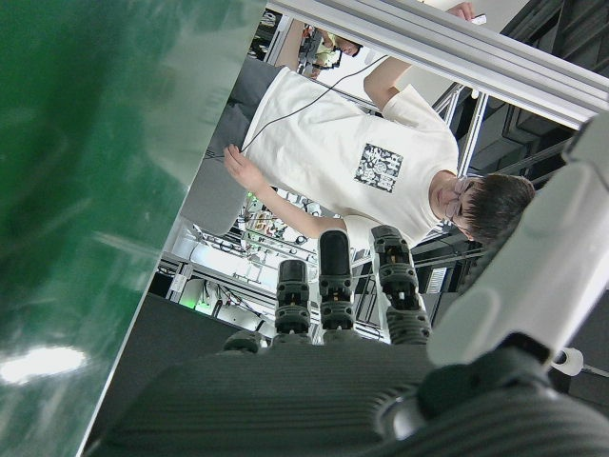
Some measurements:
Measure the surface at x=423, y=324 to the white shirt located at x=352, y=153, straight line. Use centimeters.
114.7

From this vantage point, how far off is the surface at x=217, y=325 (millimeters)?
547

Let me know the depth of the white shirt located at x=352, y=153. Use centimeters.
129.1

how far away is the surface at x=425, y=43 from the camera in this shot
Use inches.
20.1

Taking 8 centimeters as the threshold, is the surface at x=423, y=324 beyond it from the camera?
yes

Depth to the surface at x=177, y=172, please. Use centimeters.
20.6

